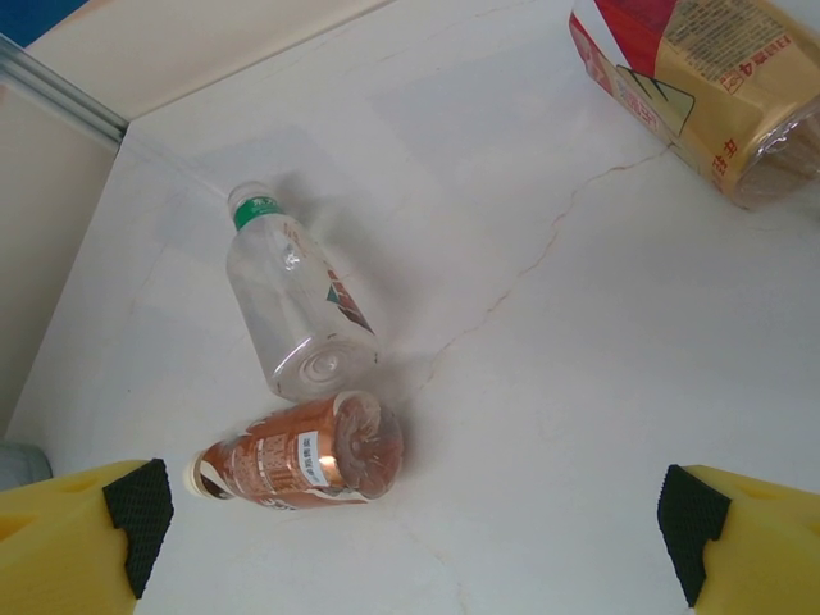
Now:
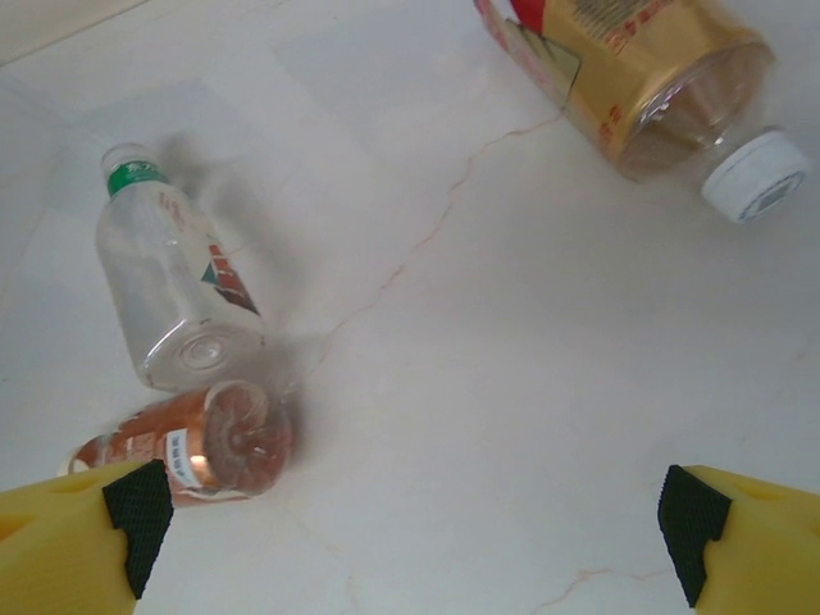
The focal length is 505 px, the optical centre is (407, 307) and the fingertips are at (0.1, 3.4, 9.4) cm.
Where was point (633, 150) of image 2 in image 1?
[747, 181]
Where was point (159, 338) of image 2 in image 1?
[291, 350]
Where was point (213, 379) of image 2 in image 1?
[331, 391]
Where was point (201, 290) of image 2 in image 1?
[327, 308]
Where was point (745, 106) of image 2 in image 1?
out of view
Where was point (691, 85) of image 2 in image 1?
[808, 119]
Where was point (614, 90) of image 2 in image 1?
[729, 126]
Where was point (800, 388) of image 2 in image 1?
out of view
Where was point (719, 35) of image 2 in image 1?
out of view
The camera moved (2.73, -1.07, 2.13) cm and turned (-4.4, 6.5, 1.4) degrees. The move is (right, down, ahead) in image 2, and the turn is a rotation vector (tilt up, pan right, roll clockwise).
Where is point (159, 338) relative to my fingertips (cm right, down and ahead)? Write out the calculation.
In image 1: (291, 350)
Lens distortion: small
Without the rotation = (291, 350) rotated by (4.4, -6.5, -1.4) degrees = (230, 315)
Disparity in x = 230 − 159 = 71 px
Pixels from centre = 230 − 407 = -177 px
Depth = (focal length × move right − pixels from centre × move ahead) ÷ disparity = (505 × 2.73 − (-177) × 2.13) ÷ 71 = (1378.65 − (-377.01)) ÷ 71 = 1755.66 ÷ 71 = 24.7 cm
Right of the camera = (x − centre x) × depth ÷ focal length = (159 − 407) × 24.7 ÷ 505 = -12.1 cm
Down from the camera = (y − centre y) × depth ÷ focal length = (338 − 307) × 24.7 ÷ 505 = 1.5 cm
From the fingertips = (right, down, depth) − fingertips = (-12.1, 1.5, 24.7) − (0.1, 3.4, 9.4) = (-12.2, -1.9, 15.3) cm
Would the fingertips close on that exact spot? no
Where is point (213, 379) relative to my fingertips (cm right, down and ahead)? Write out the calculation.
In image 1: (331, 391)
Lens distortion: small
Without the rotation = (331, 391) rotated by (4.4, -6.5, -1.4) degrees = (274, 356)
Disparity in x = 274 − 213 = 61 px
Pixels from centre = 274 − 407 = -133 px
Depth = (focal length × move right − pixels from centre × move ahead) ÷ disparity = (505 × 2.73 − (-133) × 2.13) ÷ 61 = (1378.65 − (-283.29)) ÷ 61 = 1661.94 ÷ 61 = 27.2 cm
Right of the camera = (x − centre x) × depth ÷ focal length = (213 − 407) × 27.2 ÷ 505 = -10.4 cm
Down from the camera = (y − centre y) × depth ÷ focal length = (379 − 307) × 27.2 ÷ 505 = 3.9 cm
From the fingertips = (right, down, depth) − fingertips = (-10.4, 3.9, 27.2) − (0.1, 3.4, 9.4) = (-10.5, 0.5, 17.8) cm
Would the fingertips close on that exact spot? no
